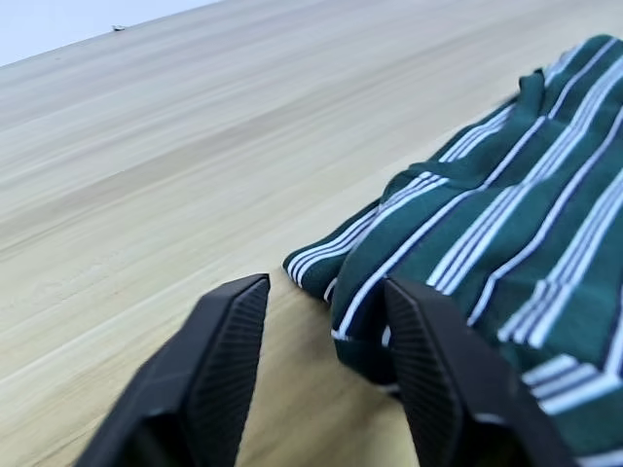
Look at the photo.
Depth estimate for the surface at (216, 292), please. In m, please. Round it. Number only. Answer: 0.08
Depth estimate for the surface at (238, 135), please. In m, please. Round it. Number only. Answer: 0.23
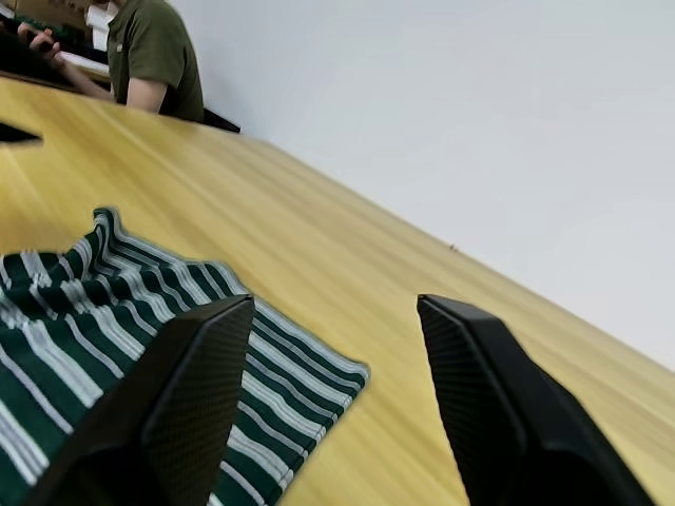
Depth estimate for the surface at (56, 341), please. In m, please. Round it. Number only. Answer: 0.19
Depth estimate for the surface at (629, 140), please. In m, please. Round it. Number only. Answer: 0.51
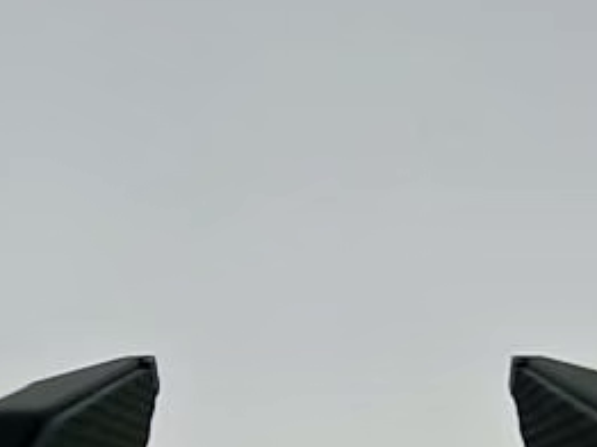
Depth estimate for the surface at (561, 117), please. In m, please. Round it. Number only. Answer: 0.67
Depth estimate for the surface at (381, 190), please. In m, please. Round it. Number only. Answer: 0.69
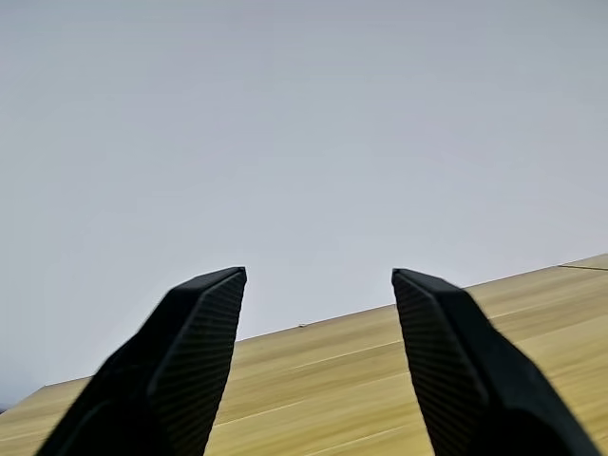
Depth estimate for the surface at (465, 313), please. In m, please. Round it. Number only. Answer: 0.06
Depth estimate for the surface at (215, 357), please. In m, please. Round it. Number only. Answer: 0.08
